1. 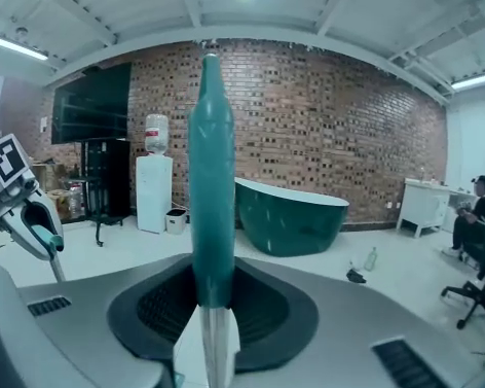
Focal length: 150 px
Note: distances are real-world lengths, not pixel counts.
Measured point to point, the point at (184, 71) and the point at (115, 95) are 0.97 metres apart.
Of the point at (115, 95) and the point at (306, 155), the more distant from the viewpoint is the point at (306, 155).
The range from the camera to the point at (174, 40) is 1.34 metres.
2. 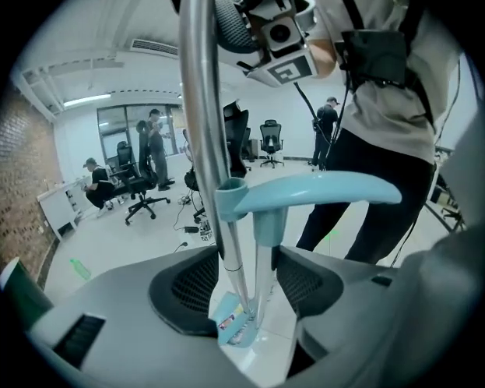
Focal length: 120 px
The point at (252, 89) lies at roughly 3.30 metres from the camera.
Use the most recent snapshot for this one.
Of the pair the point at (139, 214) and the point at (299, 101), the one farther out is the point at (299, 101).
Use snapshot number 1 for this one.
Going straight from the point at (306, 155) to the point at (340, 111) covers 0.74 metres.
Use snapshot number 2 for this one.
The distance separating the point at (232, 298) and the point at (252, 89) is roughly 5.12 metres.
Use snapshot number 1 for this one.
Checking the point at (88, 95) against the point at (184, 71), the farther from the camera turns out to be the point at (184, 71).
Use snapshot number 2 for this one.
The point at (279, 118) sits 3.36 metres from the camera.
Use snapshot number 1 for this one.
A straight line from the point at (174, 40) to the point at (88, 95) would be 1.34 metres long.
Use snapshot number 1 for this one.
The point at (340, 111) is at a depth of 1.68 metres.
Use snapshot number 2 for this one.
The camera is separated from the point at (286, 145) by 3.59 metres.
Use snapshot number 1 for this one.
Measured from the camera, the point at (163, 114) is 1.57 metres away.
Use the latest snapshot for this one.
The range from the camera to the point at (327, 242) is 0.77 metres.
